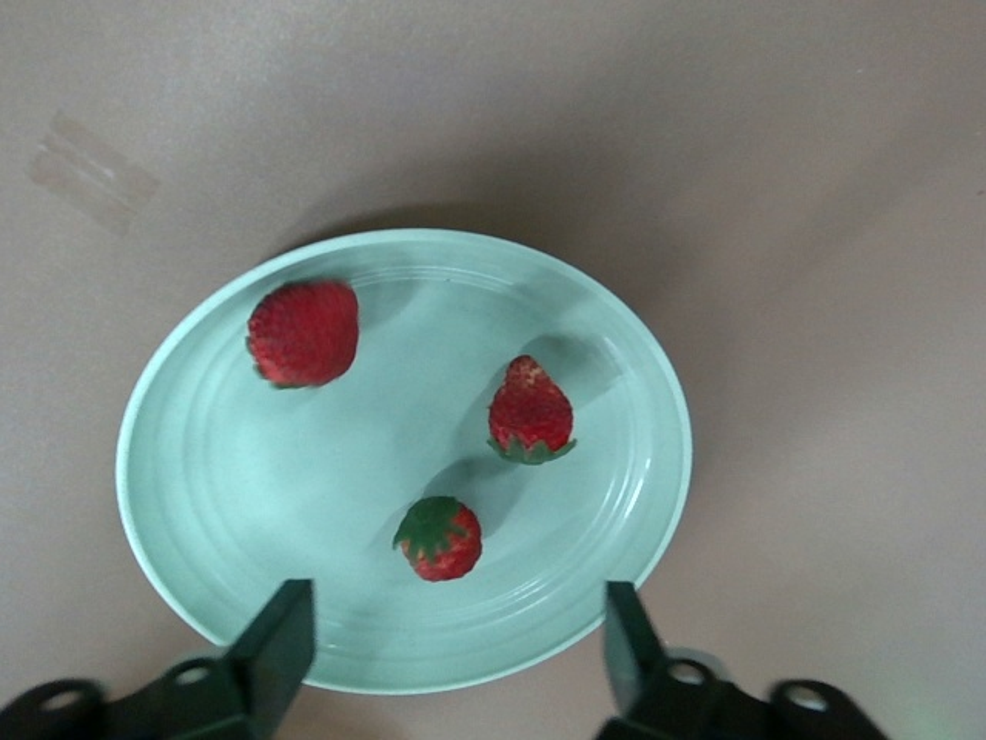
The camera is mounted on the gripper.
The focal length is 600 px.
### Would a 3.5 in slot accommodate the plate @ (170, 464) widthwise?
no

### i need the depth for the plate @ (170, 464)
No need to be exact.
20 cm

